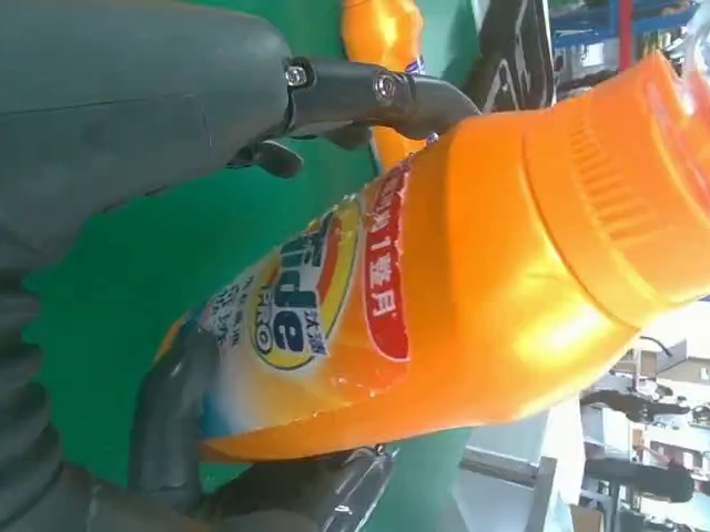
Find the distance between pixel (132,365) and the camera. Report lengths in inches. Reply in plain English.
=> Somewhere near 11.5 inches.
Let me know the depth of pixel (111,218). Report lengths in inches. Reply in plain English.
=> Approximately 11.0 inches.
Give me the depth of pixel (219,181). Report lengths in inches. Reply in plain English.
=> About 13.4 inches from the camera.
